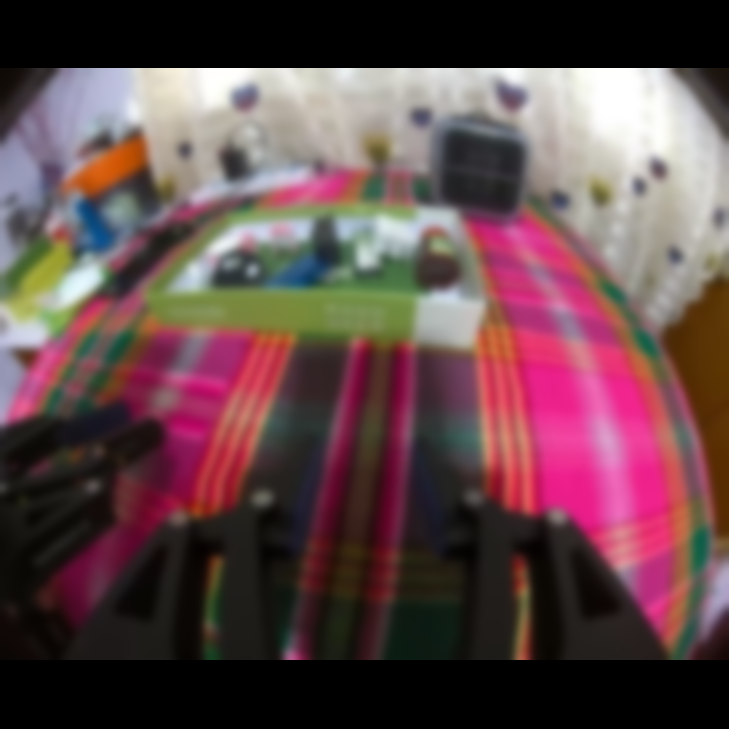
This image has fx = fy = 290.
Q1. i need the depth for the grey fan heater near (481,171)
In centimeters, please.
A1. Depth: 24.4cm.

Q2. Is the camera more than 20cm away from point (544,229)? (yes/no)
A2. yes

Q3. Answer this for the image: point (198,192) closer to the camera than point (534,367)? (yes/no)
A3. no

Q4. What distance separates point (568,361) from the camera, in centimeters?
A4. Point (568,361) sits about 15.7cm away.

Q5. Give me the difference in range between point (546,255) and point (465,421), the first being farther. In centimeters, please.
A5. 11.3cm more distance.

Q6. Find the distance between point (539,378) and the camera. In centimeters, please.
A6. About 15.0cm.

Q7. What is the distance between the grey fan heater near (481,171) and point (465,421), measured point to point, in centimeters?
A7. Somewhere around 27.5cm.

